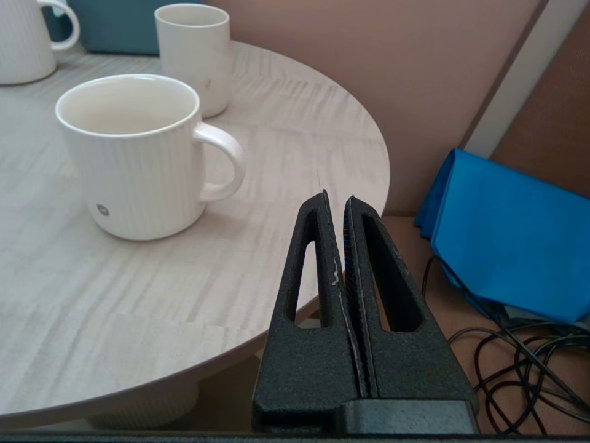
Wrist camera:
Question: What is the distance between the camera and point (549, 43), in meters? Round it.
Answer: 0.55 m

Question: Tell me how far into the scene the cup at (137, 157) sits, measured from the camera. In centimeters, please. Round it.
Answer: 23 cm

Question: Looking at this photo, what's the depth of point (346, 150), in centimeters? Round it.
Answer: 37 cm

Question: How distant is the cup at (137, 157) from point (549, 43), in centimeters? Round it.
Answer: 60 cm

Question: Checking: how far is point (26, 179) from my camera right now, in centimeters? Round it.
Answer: 32 cm

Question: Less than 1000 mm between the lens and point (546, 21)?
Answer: yes

